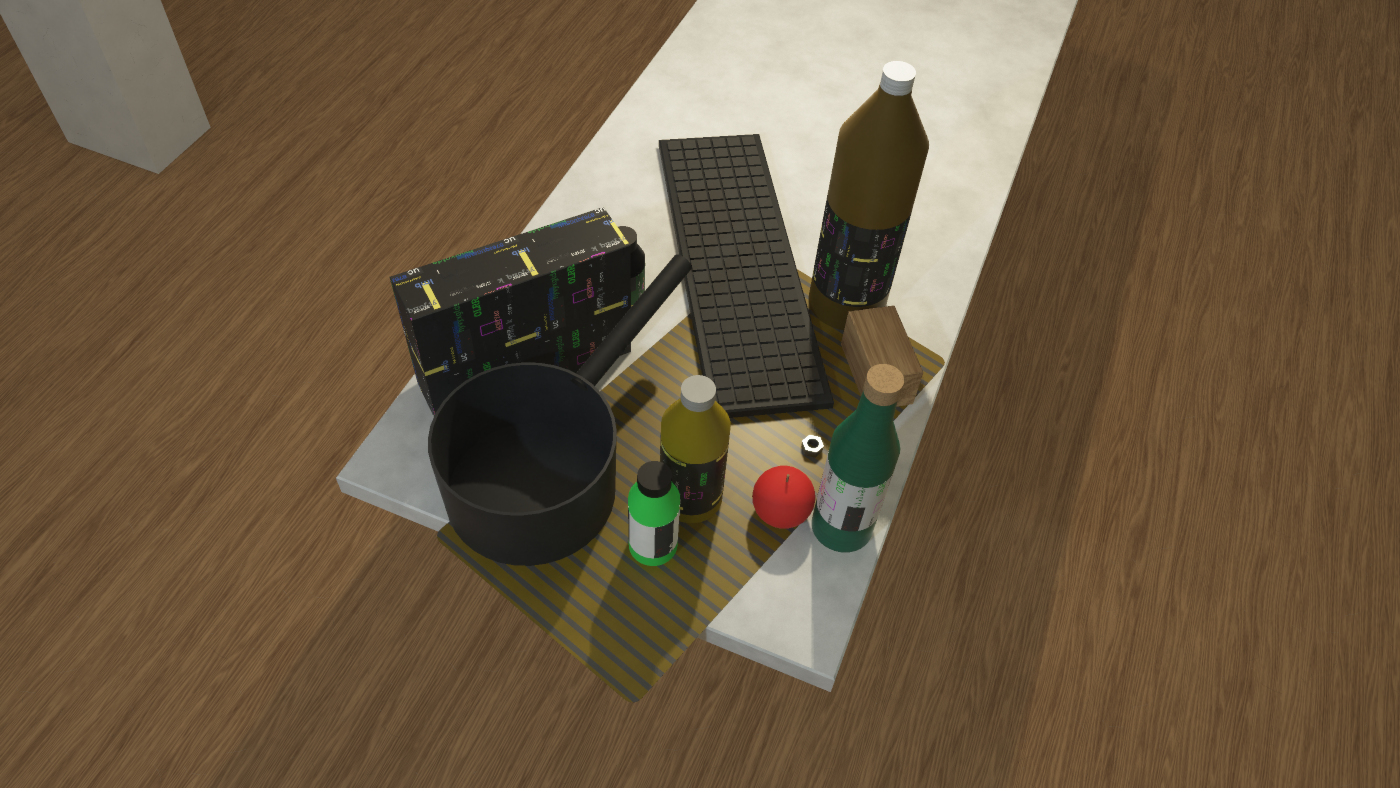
Judging by eye, the keyboard at pixel (742, 278) is 1.22 m from the camera.
In this image, the depth of the bottle at pixel (653, 515) is roughly 0.94 m.
Judging by eye, the box at pixel (515, 302) is 1.02 m from the camera.
The depth of point (189, 241) exceeds that of point (870, 241) by 1.18 m.
Relative to the camera, point (1062, 467) sits at a depth of 2.02 m.
Compared with point (496, 596), point (510, 222) is farther from the lens by 0.54 m.
Comparing point (968, 397) with point (472, 443), the nearer to the camera is point (472, 443).
